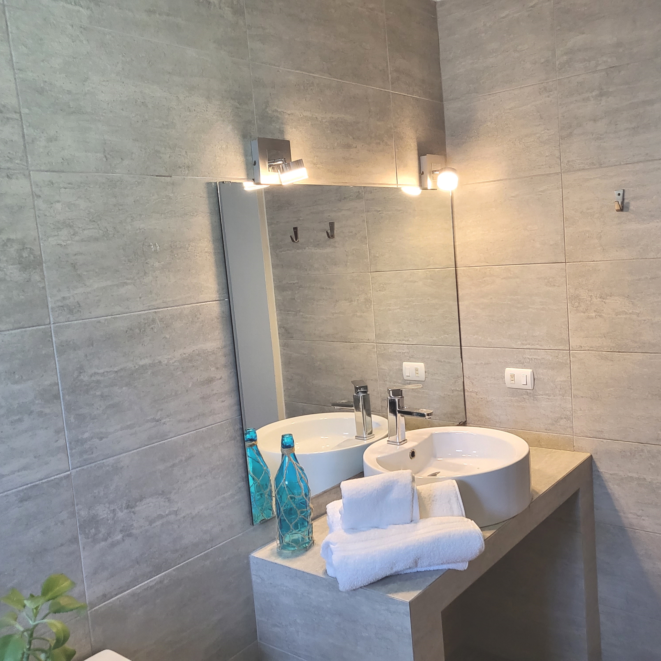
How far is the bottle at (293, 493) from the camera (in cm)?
173.3
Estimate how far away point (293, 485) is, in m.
1.689
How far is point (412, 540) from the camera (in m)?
1.545
